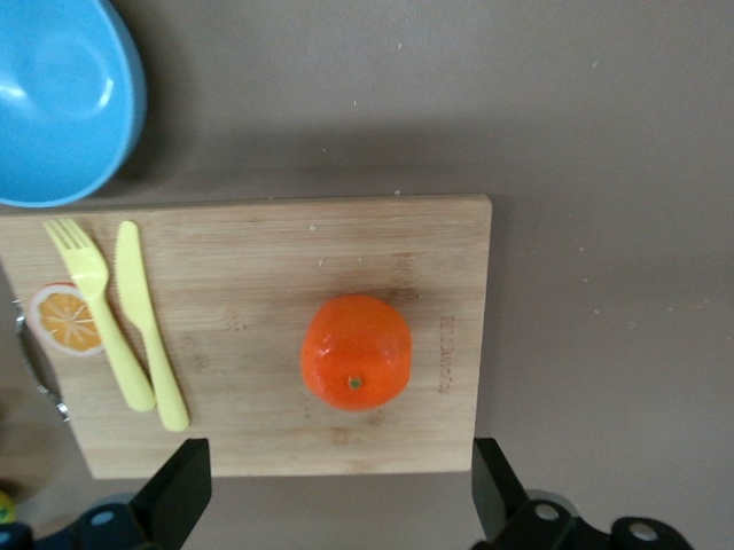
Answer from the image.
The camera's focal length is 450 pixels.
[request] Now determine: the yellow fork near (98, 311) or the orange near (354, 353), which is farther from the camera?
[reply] yellow fork
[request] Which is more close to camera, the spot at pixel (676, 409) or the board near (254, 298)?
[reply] board near (254, 298)
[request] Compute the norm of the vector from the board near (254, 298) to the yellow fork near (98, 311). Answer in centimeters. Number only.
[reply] 10.8
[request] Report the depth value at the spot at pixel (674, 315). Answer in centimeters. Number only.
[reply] 33.2
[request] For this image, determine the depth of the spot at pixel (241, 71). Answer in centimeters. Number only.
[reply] 26.2
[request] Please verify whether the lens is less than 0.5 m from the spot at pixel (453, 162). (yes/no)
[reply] Yes.
